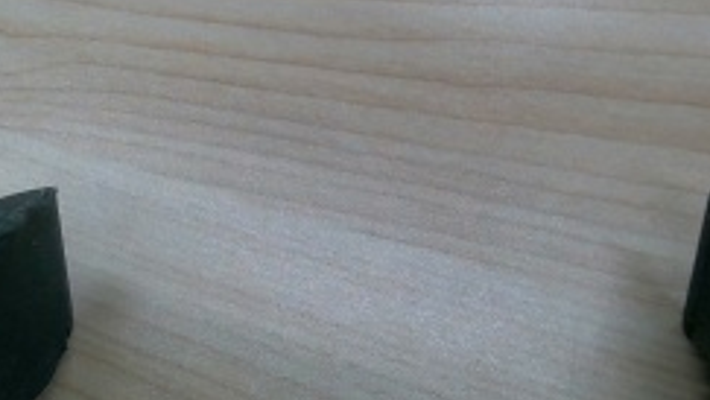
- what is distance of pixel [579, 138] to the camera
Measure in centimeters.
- I'd say 11.4 cm.
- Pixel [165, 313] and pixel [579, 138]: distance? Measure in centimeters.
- 7.6 cm
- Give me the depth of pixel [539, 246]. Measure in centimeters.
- 10.5 cm from the camera.
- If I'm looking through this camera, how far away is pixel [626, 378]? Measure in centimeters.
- Roughly 9.7 cm from the viewpoint.
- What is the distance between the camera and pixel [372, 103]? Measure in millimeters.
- Maybe 114 mm.
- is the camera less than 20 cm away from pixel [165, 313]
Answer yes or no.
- yes
